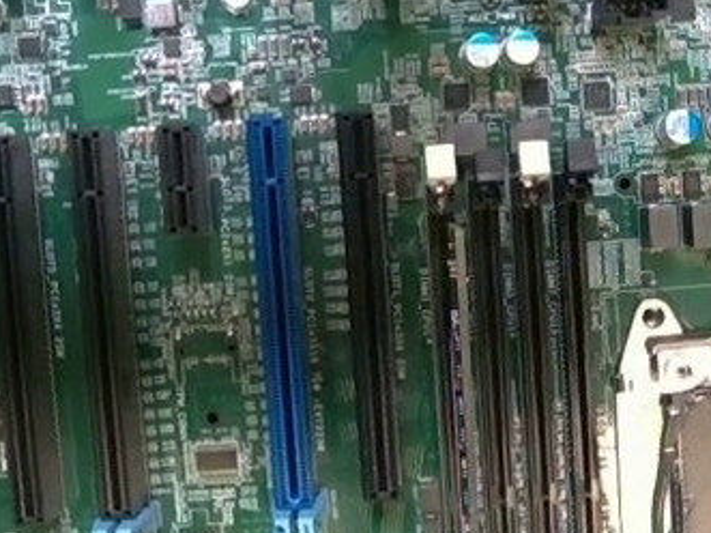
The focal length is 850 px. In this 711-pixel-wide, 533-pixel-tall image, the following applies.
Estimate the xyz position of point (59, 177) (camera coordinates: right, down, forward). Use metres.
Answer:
(-0.070, -0.021, 0.204)

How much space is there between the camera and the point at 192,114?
20.2 cm

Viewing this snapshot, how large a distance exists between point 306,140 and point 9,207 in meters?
0.07

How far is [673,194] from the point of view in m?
0.20

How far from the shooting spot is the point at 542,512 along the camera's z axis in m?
0.20

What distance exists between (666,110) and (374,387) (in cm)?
9.5

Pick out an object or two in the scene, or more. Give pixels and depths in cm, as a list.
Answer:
- motherboard [215,428]: 20.7 cm

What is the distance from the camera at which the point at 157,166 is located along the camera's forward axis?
195 millimetres

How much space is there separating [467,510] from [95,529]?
0.09 metres

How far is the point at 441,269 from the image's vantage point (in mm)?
200

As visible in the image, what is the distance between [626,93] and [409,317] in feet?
0.24

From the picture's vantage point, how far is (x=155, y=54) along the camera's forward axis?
0.20 meters

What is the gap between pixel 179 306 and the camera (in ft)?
0.67

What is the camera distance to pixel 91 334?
0.20 metres

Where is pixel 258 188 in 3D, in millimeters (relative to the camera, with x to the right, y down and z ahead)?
(-22, -18, 193)
